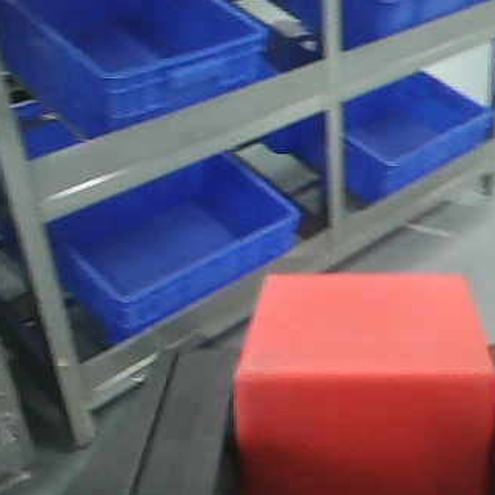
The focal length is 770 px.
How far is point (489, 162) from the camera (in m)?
2.022
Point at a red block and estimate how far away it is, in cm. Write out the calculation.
Location: (368, 386)
Endpoints: (237, 429), (494, 429)
Size in pixels = 494 − 237 = 257 px
Actual size ≈ 3.1 cm
Distance = focal length × actual size ÷ size in pixels = 770 × 3.1 ÷ 257 = 9.3 cm
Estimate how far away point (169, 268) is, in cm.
157.1
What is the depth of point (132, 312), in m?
1.361
